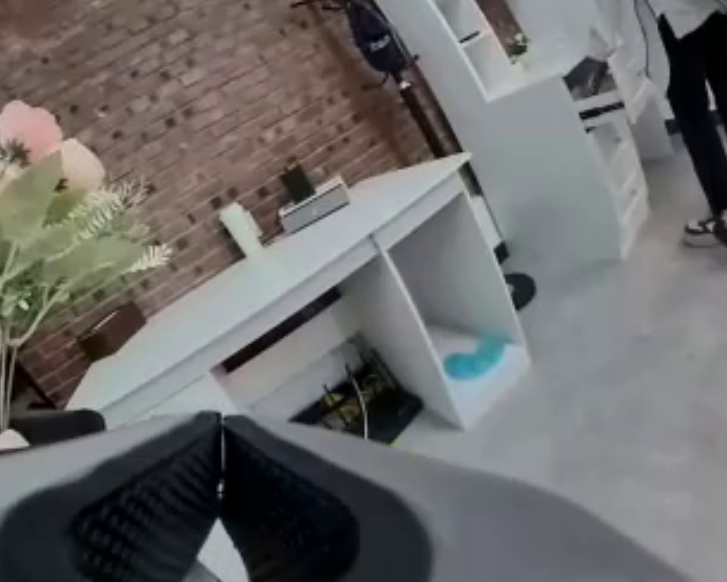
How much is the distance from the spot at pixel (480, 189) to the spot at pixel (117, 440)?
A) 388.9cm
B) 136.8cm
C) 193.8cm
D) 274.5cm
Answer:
C
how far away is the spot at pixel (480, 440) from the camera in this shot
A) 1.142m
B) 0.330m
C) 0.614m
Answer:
A
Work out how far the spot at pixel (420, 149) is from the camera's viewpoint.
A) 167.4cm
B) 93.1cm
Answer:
A
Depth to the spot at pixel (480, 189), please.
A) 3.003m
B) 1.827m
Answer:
B
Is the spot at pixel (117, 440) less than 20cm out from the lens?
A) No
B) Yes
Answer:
B
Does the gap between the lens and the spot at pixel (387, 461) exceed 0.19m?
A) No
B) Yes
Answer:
A
